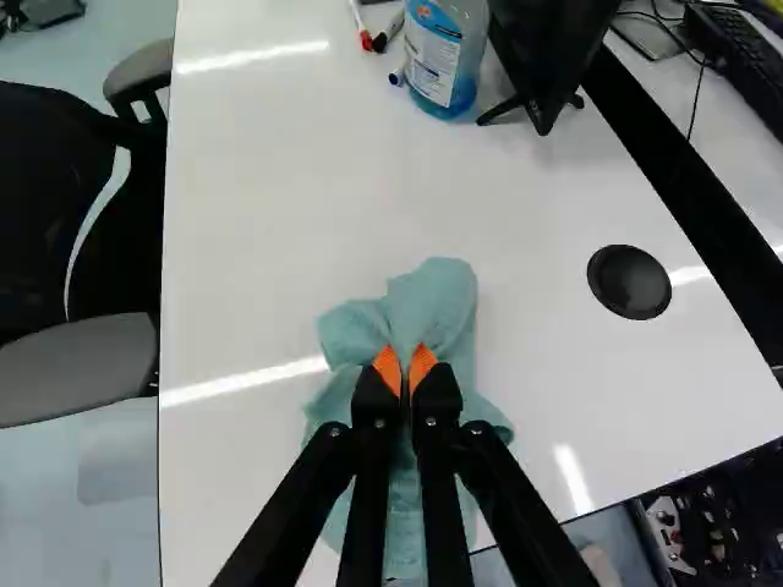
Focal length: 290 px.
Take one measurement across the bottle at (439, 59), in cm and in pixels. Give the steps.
Physical span ~ 9.0 cm
Opposite edges: (408, 59), (481, 59)
Span in pixels = 481 - 408 = 73 px
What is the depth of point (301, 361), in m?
0.28
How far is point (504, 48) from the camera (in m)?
0.36
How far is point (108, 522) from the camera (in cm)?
86.2
